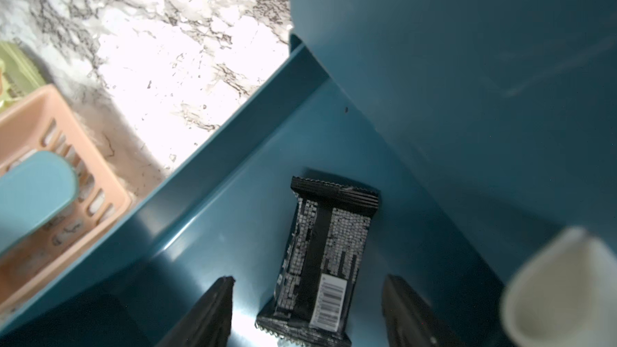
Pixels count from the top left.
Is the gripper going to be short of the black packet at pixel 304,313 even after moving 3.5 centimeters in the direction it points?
No.
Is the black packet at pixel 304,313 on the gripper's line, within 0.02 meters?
No.
